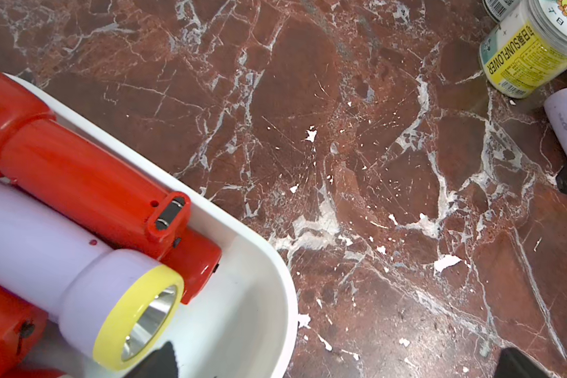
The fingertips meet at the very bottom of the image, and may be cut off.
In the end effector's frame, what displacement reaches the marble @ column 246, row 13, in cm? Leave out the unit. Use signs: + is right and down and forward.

(-8.5, -6.4, 29.8)

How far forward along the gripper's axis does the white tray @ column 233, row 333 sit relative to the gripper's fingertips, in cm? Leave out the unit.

10.1

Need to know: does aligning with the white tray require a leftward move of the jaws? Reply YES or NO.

YES

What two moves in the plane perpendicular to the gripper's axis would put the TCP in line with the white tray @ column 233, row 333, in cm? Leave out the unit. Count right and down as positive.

(-6.9, 11.2)

